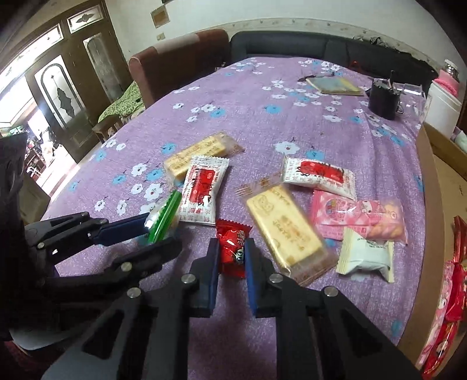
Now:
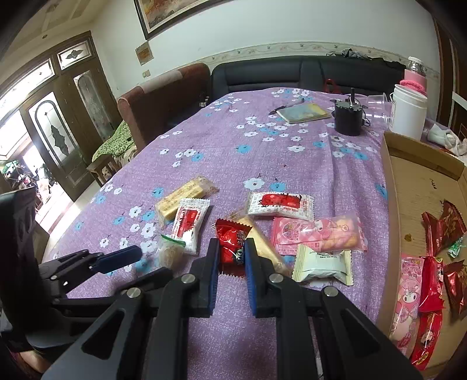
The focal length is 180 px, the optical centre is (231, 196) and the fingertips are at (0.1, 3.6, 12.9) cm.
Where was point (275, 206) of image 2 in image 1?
[318, 177]
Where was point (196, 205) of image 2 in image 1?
[212, 164]
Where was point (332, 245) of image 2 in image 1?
[379, 233]
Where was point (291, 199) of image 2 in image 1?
[333, 172]
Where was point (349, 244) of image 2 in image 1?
[394, 234]
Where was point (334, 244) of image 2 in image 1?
[380, 232]
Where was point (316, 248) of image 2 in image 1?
[362, 234]
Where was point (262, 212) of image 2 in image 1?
[302, 181]
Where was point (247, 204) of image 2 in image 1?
[282, 170]
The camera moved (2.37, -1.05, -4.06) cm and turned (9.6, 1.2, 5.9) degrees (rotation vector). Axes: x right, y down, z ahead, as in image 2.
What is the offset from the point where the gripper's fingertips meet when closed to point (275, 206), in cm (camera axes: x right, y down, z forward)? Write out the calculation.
Same point in image 1: (318, 177)
Lens distortion: too large to triangulate
Depth ≈ 18.3 cm
Right of the camera = (x − centre x) × depth / focal length = (275 − 231) × 18.3 / 180 = 4.5 cm
Down from the camera = (y − centre y) × depth / focal length = (206 − 196) × 18.3 / 180 = 1.0 cm
Offset = (right, down, depth) − fingertips = (4.5, 1.0, 18.3) − (0.1, 3.6, 12.9) = (4.4, -2.6, 5.4) cm
Would the fingertips close on that exact spot? no
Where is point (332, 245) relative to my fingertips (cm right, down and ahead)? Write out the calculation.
Same point in image 1: (379, 233)
Lens distortion: too large to triangulate
Depth ≈ 13.8 cm
Right of the camera ≈ 9.0 cm
Down from the camera ≈ 4.4 cm
Offset = (right, down, depth) − fingertips = (9.0, 4.4, 13.8) − (0.1, 3.6, 12.9) = (8.9, 0.8, 0.9) cm
Would the fingertips close on that exact spot? no
